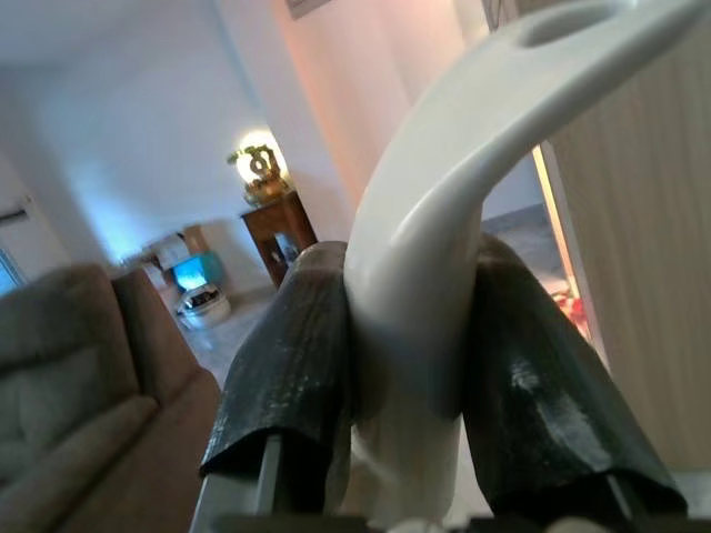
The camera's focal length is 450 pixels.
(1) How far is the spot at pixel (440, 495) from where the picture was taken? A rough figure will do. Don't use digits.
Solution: Ninety millimetres.
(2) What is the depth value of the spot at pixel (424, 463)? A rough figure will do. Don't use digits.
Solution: Eighty-four millimetres.
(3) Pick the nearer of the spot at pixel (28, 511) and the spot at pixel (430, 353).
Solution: The spot at pixel (430, 353).
